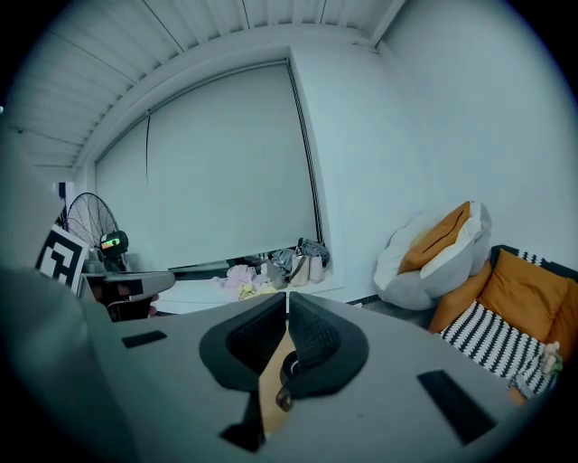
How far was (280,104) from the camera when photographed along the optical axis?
3.132 feet

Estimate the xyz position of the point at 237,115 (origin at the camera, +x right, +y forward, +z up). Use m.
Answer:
(-0.475, 0.943, 1.018)

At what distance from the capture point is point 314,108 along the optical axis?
0.796m

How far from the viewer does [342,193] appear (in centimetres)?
90.8

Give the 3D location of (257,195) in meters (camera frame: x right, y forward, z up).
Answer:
(-0.280, 1.114, 0.298)

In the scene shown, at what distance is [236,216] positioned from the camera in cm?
112.9

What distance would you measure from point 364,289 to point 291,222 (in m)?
0.871

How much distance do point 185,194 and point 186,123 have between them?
70.8 cm

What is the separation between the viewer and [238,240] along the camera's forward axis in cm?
117.2

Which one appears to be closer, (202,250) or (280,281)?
(280,281)

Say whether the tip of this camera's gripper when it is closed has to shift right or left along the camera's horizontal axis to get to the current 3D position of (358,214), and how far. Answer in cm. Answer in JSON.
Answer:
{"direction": "right", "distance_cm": 50.1}

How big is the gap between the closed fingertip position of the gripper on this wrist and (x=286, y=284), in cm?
98.8

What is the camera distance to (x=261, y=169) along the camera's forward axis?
1.073 meters

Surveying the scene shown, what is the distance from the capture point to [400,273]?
0.615m

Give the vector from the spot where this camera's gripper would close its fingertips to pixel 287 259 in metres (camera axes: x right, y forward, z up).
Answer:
(-0.019, 0.888, -0.160)

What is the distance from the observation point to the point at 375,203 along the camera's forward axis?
914 millimetres

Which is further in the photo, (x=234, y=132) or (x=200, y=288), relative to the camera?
(x=200, y=288)

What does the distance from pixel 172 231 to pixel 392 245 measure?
1.928m

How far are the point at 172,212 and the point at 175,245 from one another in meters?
0.331

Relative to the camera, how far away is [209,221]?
1112 millimetres

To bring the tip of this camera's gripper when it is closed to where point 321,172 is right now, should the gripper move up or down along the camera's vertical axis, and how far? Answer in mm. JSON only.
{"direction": "up", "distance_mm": 466}

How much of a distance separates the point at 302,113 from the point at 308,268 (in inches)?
51.54

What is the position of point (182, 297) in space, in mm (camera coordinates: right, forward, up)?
(-1064, 1058, -657)

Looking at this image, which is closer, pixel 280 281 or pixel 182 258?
pixel 280 281

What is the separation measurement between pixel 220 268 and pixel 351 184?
4.898ft
